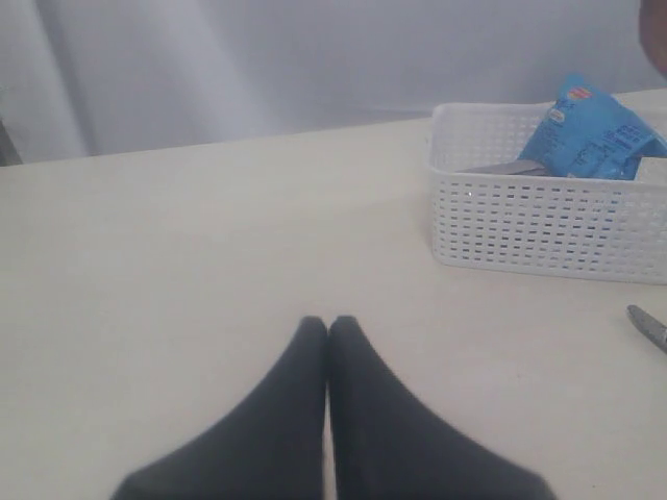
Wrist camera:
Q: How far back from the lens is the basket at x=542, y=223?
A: 393 millimeters
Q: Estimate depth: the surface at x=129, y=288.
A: 440 millimeters
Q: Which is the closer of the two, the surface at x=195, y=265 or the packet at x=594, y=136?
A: the packet at x=594, y=136
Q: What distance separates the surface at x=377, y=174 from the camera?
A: 585 millimeters
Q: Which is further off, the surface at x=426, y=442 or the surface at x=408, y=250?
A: the surface at x=408, y=250
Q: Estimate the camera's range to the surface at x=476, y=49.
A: 698 millimeters
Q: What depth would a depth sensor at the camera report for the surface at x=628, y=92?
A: 770 millimeters
